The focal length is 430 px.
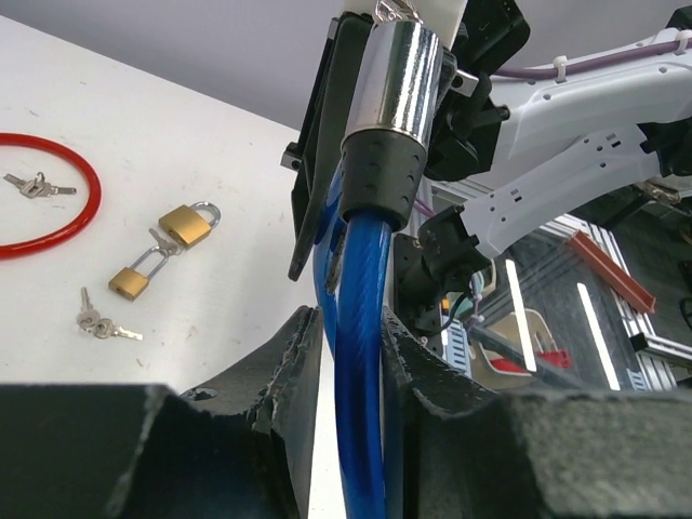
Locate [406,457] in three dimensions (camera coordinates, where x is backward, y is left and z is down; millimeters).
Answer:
(-69, -10, 32)

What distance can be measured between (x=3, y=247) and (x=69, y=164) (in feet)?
0.449

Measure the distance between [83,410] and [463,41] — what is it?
0.289 m

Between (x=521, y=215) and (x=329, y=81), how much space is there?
332 mm

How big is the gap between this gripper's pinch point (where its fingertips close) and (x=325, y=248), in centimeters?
6.4

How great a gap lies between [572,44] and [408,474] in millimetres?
742

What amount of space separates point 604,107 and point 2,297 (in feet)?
1.837

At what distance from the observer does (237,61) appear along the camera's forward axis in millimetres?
666

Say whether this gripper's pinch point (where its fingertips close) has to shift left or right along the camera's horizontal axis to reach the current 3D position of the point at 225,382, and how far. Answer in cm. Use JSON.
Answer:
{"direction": "left", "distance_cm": 2.3}

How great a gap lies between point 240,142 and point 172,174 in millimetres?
128

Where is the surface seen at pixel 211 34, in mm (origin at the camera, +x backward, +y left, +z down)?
(-636, 205, -348)

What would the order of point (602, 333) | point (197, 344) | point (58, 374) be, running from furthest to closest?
point (602, 333) > point (197, 344) > point (58, 374)

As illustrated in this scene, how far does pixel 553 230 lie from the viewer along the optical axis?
866mm

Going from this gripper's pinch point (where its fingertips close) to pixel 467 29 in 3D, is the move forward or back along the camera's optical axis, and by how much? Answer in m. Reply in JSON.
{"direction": "forward", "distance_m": 0.109}

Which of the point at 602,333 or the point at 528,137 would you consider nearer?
the point at 528,137

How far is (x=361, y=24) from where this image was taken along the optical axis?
0.194 meters

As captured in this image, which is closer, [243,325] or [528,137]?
[528,137]

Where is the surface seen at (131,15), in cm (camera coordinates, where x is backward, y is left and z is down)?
(-62.1, 31.9, -36.8)

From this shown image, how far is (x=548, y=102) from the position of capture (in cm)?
32.8

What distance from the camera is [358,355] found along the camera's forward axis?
11.0 cm

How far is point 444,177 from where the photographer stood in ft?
1.113

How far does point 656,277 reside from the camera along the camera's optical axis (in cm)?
258.7

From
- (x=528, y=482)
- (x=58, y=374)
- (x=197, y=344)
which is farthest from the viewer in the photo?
(x=197, y=344)

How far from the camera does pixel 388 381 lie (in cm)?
9.9

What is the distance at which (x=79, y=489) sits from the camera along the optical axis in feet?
0.098

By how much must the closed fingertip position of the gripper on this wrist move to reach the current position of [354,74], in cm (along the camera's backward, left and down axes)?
(-4.9, -0.3, -10.7)

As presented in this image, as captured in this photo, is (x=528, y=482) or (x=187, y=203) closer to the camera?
(x=528, y=482)
